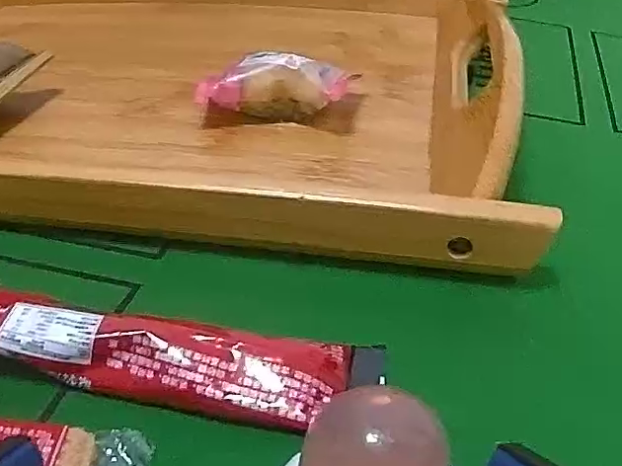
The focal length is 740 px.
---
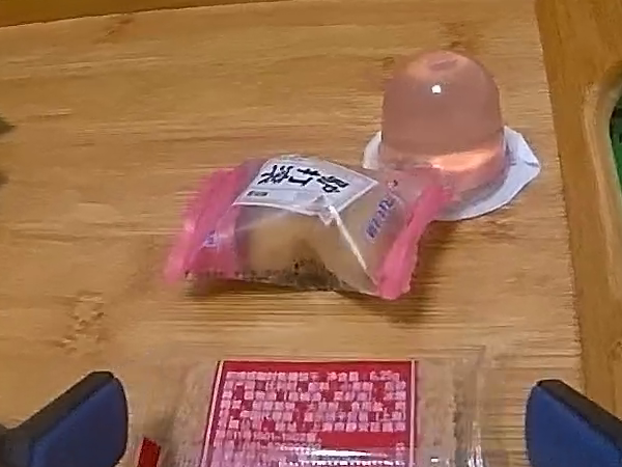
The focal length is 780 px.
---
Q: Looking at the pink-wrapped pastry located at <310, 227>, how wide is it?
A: Approx. 3.4 cm
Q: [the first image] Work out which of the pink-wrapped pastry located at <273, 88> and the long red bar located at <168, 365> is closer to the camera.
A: The long red bar
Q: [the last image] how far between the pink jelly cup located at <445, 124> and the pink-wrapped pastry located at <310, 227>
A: Approx. 4.9 cm
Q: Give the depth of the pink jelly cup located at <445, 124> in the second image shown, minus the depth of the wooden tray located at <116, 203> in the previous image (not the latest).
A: -4.3 cm
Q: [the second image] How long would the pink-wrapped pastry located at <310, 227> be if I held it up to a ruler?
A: Approx. 6.5 cm
